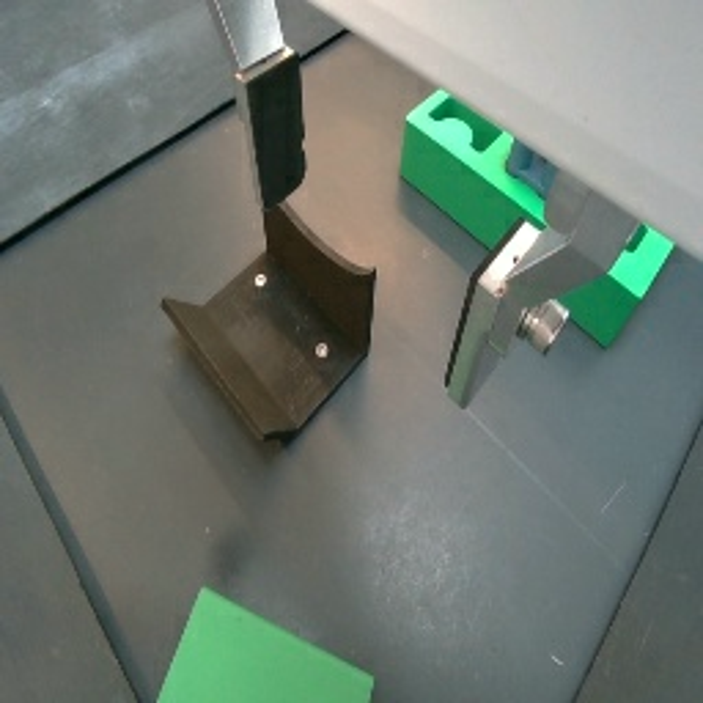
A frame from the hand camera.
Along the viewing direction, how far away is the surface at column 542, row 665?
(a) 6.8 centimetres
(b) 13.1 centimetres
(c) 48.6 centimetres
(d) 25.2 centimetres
d
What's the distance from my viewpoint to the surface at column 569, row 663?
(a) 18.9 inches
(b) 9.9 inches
b
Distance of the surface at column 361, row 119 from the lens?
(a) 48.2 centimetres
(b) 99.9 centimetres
a
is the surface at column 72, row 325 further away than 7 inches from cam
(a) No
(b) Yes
b
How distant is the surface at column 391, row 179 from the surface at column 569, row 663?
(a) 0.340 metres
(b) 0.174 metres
a
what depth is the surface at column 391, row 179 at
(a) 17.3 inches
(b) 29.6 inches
a
